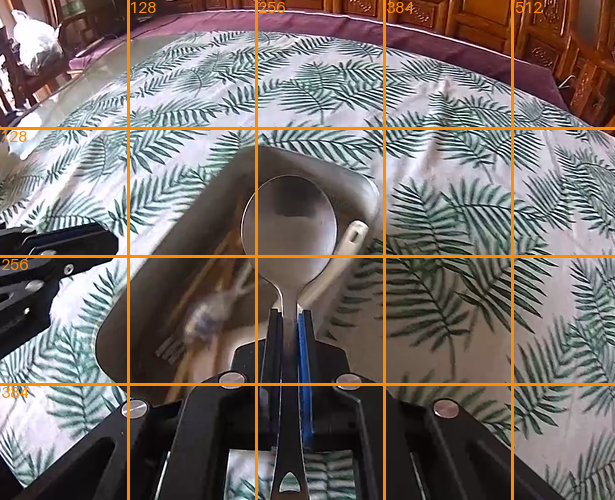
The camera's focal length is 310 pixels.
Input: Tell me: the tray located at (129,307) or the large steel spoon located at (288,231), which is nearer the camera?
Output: large steel spoon
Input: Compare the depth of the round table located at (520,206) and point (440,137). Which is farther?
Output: point (440,137)
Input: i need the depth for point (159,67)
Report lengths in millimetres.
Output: 490
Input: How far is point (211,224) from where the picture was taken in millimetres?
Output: 243
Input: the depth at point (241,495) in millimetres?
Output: 156
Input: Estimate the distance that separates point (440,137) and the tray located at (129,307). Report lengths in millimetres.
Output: 361
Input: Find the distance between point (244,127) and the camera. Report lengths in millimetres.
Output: 351
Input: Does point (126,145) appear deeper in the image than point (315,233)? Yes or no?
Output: Yes
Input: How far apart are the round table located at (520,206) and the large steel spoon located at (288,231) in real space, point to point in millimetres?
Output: 274
